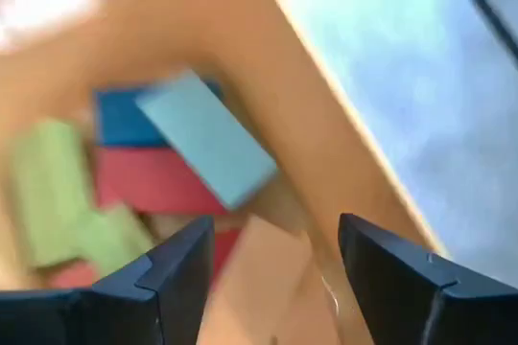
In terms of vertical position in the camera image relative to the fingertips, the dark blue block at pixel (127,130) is further up.
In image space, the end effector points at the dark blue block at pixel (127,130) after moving up.
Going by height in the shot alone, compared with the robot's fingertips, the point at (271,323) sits lower.
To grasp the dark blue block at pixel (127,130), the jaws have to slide left.
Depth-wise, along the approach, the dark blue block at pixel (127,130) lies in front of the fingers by 3.5 cm.
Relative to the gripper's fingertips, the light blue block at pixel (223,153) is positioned 2.2 cm to the left, 1.9 cm up and 2.4 cm forward.
